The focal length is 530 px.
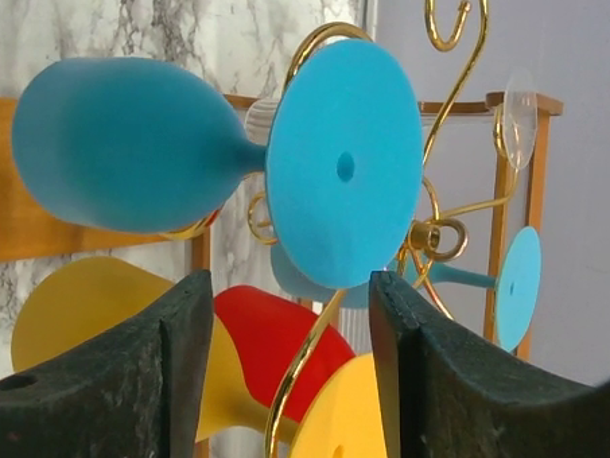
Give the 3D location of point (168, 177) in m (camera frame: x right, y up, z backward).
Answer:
(-0.051, 0.019, -0.198)

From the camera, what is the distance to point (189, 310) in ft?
0.375

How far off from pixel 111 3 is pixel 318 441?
0.421 m

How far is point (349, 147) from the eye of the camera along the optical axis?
16.0cm

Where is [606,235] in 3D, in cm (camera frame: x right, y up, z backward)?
(33.8, -0.7, -58.3)

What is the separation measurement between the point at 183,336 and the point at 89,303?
16.3cm

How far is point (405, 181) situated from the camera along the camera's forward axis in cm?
18.2

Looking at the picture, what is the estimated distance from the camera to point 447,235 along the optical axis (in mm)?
613

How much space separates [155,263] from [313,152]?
15.96 inches

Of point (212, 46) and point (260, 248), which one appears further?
point (260, 248)

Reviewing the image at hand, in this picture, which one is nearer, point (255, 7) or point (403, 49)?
point (255, 7)

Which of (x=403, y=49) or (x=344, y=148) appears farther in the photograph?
(x=403, y=49)

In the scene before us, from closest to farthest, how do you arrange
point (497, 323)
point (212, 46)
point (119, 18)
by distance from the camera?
point (497, 323), point (119, 18), point (212, 46)

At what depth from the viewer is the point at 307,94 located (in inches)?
5.57

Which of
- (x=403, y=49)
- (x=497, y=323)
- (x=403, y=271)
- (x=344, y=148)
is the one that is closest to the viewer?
(x=344, y=148)

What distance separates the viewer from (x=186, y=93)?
0.667 feet

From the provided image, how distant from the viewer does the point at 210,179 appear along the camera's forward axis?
19.7 cm

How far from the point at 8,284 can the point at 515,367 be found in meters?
0.431

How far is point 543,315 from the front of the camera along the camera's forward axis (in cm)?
63.0

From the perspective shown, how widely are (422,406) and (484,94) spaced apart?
651 mm

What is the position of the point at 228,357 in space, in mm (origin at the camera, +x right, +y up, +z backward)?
(-32, -53, -222)

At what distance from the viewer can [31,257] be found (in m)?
0.412

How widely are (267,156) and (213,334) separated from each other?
0.110 meters
